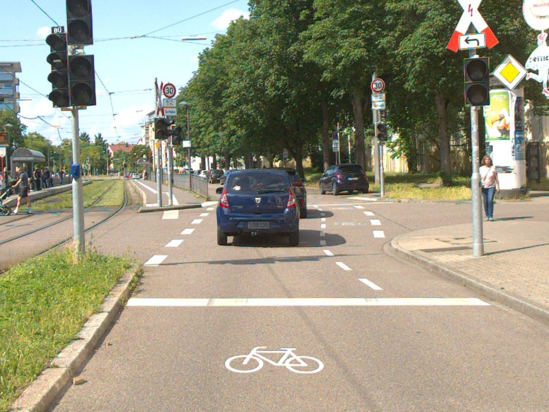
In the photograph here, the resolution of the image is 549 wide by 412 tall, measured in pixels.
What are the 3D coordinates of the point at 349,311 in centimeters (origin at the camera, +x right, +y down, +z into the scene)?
(80, 108, 820)

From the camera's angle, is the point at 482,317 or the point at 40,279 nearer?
the point at 482,317

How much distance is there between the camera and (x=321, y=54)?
106 ft

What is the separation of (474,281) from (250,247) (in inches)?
217

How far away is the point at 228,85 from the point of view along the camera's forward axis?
5593cm

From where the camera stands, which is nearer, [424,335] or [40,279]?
[424,335]

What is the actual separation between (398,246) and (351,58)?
1763 centimetres

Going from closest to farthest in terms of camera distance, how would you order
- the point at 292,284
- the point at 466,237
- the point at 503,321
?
the point at 503,321, the point at 292,284, the point at 466,237

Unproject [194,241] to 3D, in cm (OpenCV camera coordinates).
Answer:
(-169, 71, 1608)

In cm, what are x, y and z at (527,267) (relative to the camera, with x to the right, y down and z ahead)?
(351, 81, 1064)

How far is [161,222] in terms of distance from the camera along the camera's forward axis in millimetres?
21567

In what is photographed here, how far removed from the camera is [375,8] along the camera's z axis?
3236 cm

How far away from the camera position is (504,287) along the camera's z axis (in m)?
9.29

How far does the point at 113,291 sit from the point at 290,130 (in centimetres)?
5255

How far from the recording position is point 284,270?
457 inches

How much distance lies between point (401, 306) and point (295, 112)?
43.8 m

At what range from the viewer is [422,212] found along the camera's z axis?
918 inches

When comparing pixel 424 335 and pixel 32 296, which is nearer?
pixel 424 335

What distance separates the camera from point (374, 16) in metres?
33.0

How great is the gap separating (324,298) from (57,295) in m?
3.06

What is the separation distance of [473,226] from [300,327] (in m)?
10.9

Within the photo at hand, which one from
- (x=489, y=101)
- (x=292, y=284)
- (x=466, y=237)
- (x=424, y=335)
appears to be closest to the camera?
(x=424, y=335)

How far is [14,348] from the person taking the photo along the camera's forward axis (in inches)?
228
